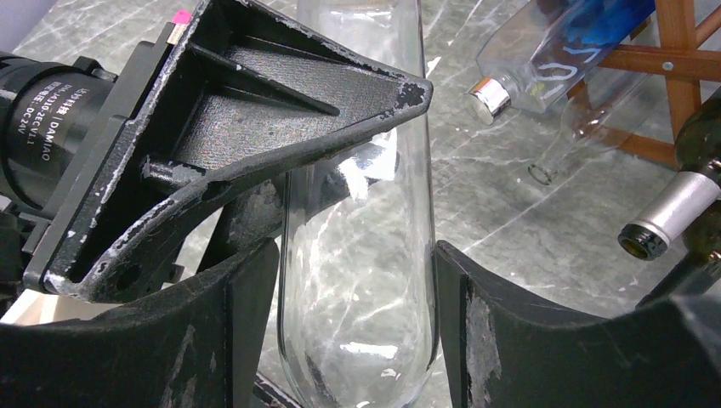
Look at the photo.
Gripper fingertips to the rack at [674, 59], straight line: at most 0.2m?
No
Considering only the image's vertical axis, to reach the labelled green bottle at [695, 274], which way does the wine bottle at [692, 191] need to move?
down
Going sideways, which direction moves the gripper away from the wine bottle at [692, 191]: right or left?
left
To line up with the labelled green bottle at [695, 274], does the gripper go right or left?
right
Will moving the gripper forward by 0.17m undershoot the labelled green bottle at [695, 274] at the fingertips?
No
